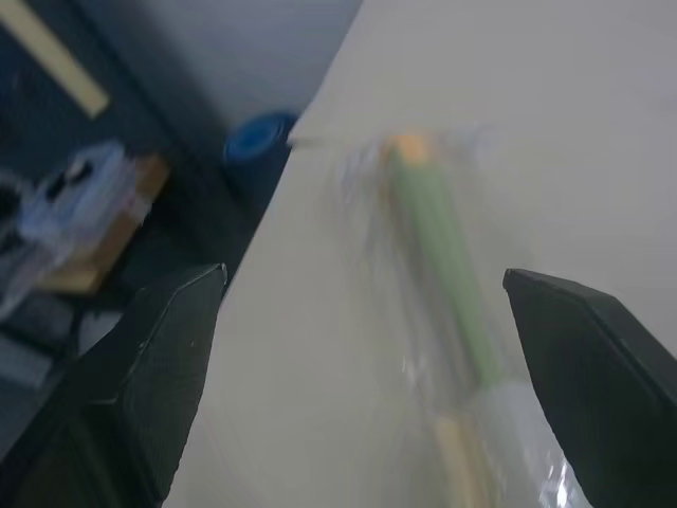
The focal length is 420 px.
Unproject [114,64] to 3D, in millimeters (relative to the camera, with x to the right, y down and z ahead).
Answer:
(-479, -411, 878)

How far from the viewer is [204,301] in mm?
89

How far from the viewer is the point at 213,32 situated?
0.846 metres

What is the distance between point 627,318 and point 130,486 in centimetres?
8.4

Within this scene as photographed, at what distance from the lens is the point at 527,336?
9.4 centimetres

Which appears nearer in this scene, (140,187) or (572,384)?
(572,384)

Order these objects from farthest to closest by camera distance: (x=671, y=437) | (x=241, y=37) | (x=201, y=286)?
(x=241, y=37) → (x=201, y=286) → (x=671, y=437)

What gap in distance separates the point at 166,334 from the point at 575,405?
7.4 centimetres

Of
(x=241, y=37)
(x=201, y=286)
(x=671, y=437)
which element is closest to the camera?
(x=671, y=437)

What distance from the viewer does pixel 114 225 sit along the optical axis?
2.750 feet

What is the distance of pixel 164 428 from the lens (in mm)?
68

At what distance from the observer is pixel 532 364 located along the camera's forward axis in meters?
0.091

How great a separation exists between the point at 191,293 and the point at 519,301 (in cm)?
7.4

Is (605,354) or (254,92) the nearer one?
(605,354)

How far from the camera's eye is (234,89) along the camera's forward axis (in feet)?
3.016

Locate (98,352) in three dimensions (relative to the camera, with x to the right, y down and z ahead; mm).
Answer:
(-37, 15, 63)

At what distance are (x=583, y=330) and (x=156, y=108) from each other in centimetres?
104.9

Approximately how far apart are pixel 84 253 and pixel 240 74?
49.4 cm

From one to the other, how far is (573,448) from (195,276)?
0.079m

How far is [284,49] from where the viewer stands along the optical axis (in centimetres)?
83.1

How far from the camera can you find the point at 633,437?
6.2 centimetres

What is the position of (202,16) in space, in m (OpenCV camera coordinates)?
(-0.276, -0.485, 0.831)

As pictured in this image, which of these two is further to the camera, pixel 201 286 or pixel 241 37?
pixel 241 37
